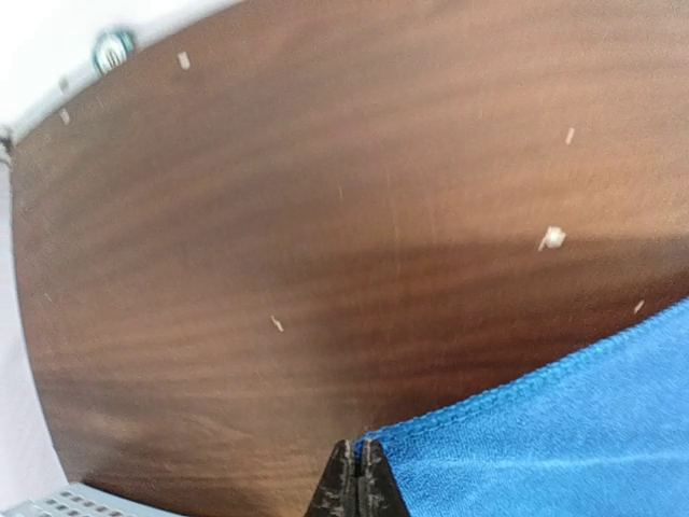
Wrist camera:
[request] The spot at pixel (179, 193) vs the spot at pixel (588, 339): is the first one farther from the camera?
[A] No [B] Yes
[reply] [B] Yes
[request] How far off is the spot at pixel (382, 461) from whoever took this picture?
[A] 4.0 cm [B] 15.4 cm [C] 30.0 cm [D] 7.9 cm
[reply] [D] 7.9 cm
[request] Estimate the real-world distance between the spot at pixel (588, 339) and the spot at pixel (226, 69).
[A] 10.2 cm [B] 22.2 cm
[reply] [B] 22.2 cm
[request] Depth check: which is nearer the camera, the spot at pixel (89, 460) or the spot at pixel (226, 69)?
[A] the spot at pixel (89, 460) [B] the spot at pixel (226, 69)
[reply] [B] the spot at pixel (226, 69)
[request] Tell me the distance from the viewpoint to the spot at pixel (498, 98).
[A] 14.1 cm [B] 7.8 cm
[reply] [A] 14.1 cm
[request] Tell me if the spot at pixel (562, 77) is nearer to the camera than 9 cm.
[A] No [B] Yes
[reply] [A] No
